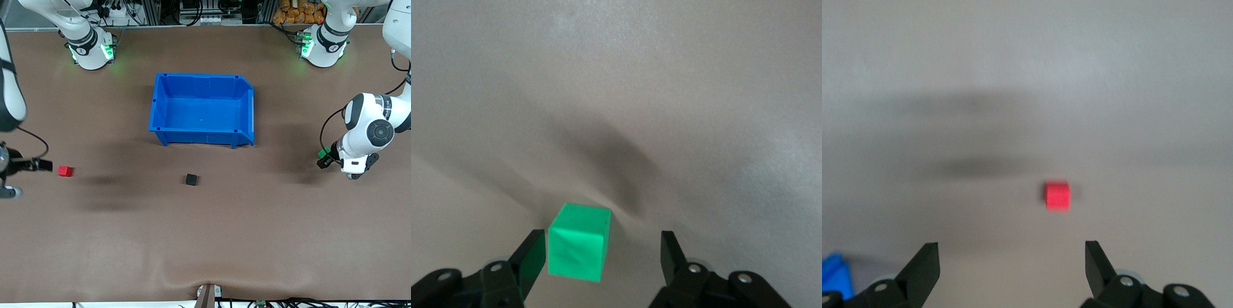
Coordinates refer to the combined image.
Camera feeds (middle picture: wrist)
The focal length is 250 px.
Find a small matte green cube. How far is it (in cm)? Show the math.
Location: (580, 242)
Opposite edges: (572, 277), (582, 205)
Size in pixels = sqrt((582 - 572)^2 + (277 - 205)^2) = 73 px
Physical size ≈ 4.4 cm
Distance from the camera = focal length * physical size / size in pixels = 250 * 4.4 / 73 = 15.1 cm
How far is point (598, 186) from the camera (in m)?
0.166
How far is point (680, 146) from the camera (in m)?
0.154
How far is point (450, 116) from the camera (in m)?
0.164
